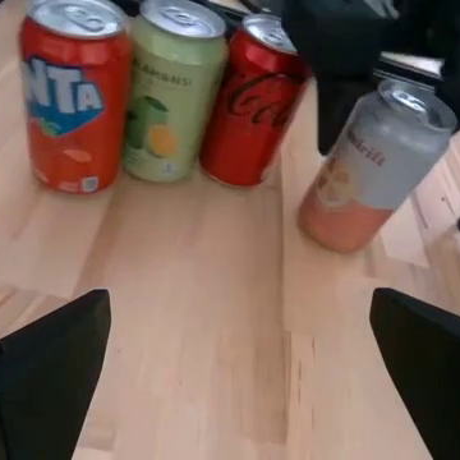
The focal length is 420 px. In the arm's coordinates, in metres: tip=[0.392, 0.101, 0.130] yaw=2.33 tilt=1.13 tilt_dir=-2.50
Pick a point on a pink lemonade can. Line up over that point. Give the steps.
Pink lemonade can: at (362, 173)
Going straight down, the gripper lands at: (158, 456)
Gap right in the picture: about 0.113 m
Gap up in the picture: about 0.164 m
Picture right, in the arm's axes = (cos(yaw), sin(yaw)) = (cos(2.33), sin(2.33)) = (-0.688, 0.725)
Picture up, in the arm's axes = (-sin(yaw), cos(yaw)) = (-0.725, -0.688)
Move = gap right * picture right + gap up * picture up = 0.113 * (-0.688, 0.725) + 0.164 * (-0.725, -0.688) = (-0.197, -0.031) m
Target = tip + move = (0.392, 0.101) + (-0.197, -0.031) = (0.195, 0.070) m
Length of the move = sqrt((-0.197)^2 + (-0.031)^2) = 0.199 m
Already lined up (within 0.02 m)? 0.199 >= 0.02, so no
